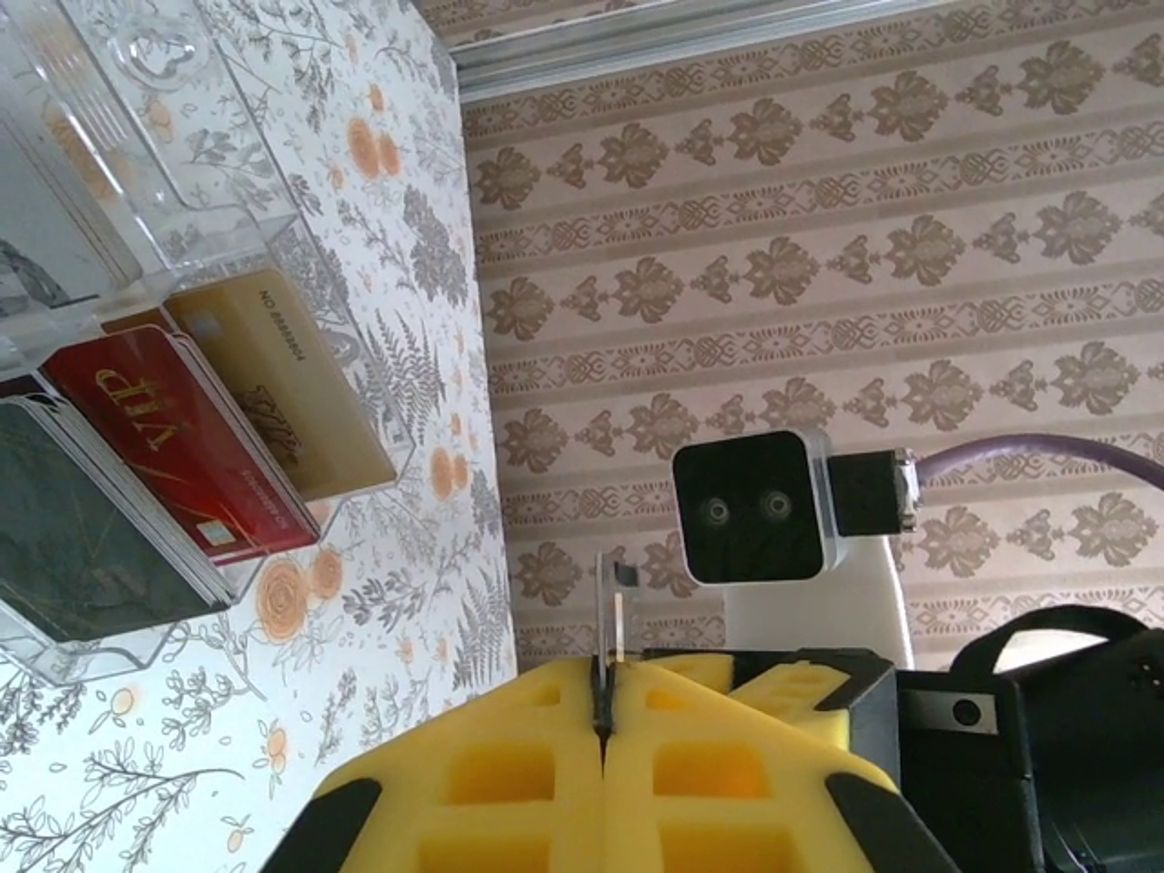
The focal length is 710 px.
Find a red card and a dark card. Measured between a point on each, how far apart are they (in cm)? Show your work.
Red card: at (173, 446), depth ≈ 20.8 cm
Dark card: at (73, 528), depth ≈ 19.2 cm
Difference in the image plane ≈ 2.9 cm
Depth difference = 20.8 - 19.2 = 1.6 cm
Total distance = sqrt(difference in the image plane^2 + depth difference^2) = sqrt(2.9^2 + 1.6^2) = 3.3 cm
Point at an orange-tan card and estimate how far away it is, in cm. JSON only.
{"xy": [301, 391], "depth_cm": 22.6}
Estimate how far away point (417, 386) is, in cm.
52.5
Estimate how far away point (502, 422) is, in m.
0.757
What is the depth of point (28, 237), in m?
0.160
